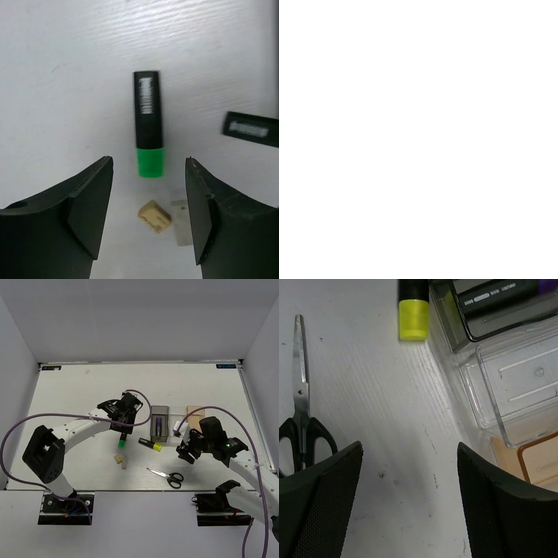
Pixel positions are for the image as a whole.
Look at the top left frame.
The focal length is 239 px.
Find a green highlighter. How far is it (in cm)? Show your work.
Location: (149, 130)
Endpoints: (145, 71), (151, 177)
Size in the image = √((151 − 145)² + (177 − 71)²) = 106 px
True size ≈ 10.3 cm
Depth = focal length × true size / size in the image = 239 × 10.3 / 106 = 23.2 cm
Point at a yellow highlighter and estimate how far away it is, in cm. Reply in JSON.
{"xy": [270, 132], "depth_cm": 21.9}
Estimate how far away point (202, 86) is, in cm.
22.3
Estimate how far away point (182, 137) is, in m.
0.24
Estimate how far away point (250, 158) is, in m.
0.24
